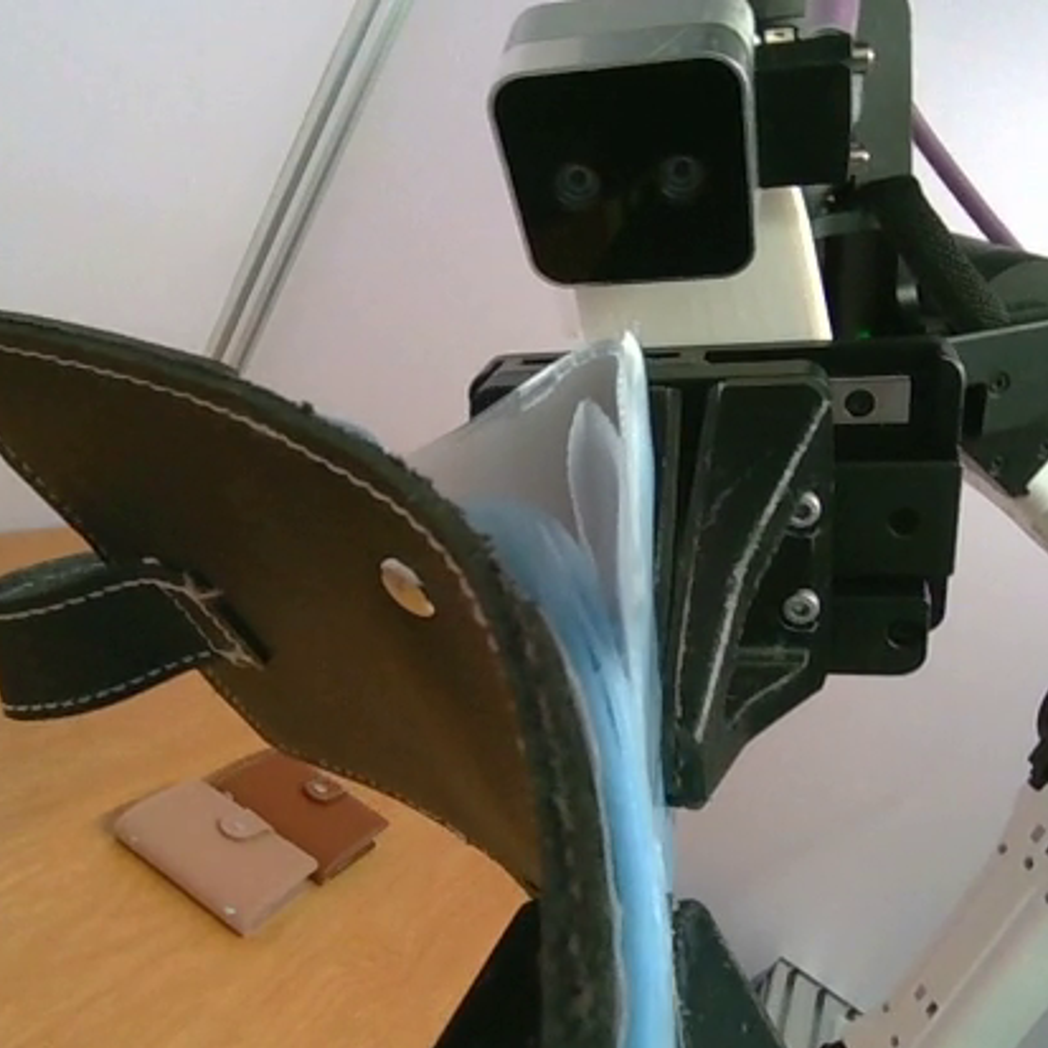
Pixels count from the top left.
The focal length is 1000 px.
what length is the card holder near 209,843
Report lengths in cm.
11.0 cm
